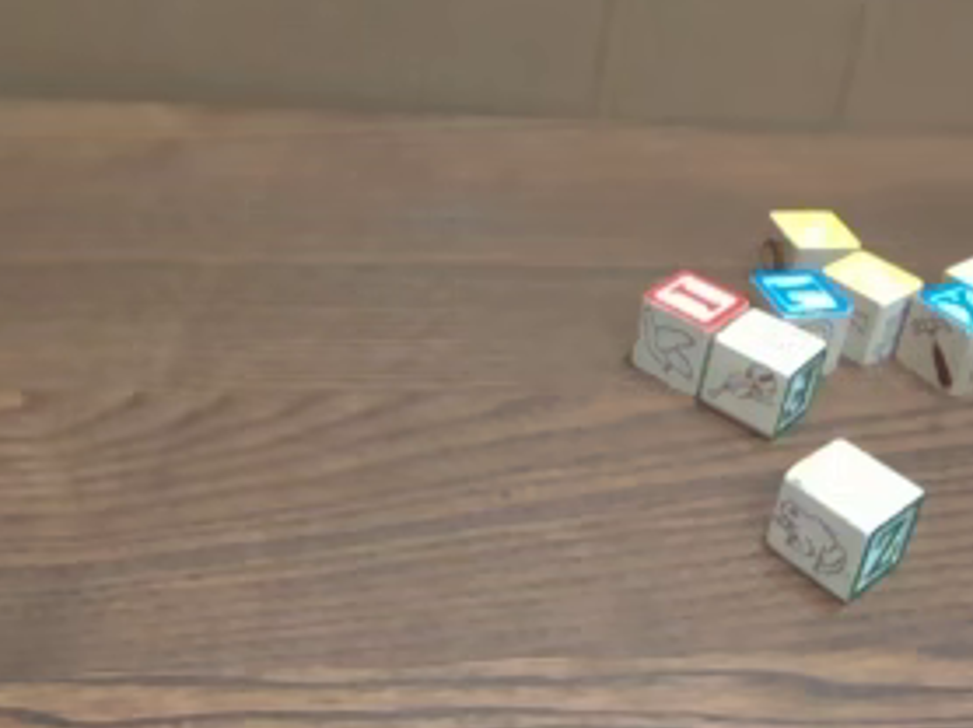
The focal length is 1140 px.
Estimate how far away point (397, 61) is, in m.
0.614
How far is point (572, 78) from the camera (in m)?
0.630
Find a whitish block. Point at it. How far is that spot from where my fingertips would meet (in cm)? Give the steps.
Where the fingertips would meet: pixel (461, 646), depth ~ 9.5 cm
Whitish block: pixel (845, 516), depth ~ 32.7 cm
Forward = object depth - fingertip depth = 32.7 - 9.5 = 23.2 cm
Right of the fingertips ~ 10.8 cm
Down from the fingertips ~ 4.5 cm
Total distance = sqrt(forward**2 + right**2 + down**2) = sqrt(23.2**2 + 10.8**2 + 4.5**2) = 26.0 cm
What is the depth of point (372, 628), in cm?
31.2
